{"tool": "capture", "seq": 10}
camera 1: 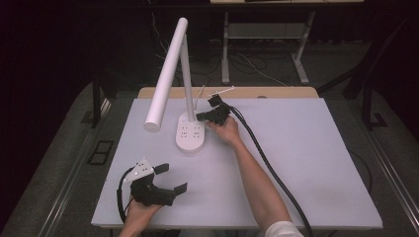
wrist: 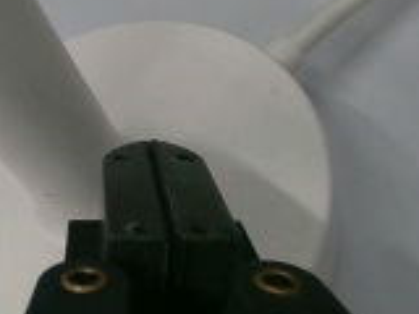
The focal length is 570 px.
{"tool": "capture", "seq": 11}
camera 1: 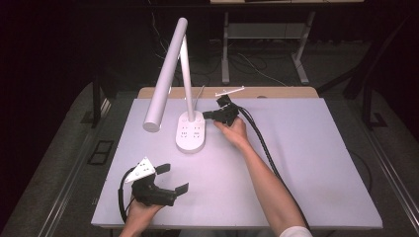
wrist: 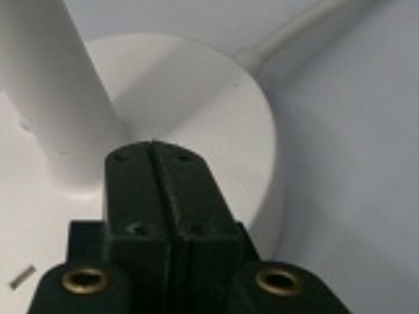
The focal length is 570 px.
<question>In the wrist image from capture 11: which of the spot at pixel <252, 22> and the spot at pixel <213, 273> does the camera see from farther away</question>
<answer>The spot at pixel <252, 22>.</answer>
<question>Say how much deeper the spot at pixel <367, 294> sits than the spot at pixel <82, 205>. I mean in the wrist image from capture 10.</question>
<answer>Roughly 4.0 cm.</answer>
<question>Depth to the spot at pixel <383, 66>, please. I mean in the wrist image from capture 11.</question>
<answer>Roughly 20.3 cm.</answer>
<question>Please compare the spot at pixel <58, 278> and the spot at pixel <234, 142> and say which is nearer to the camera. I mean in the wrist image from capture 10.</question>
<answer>The spot at pixel <58, 278>.</answer>
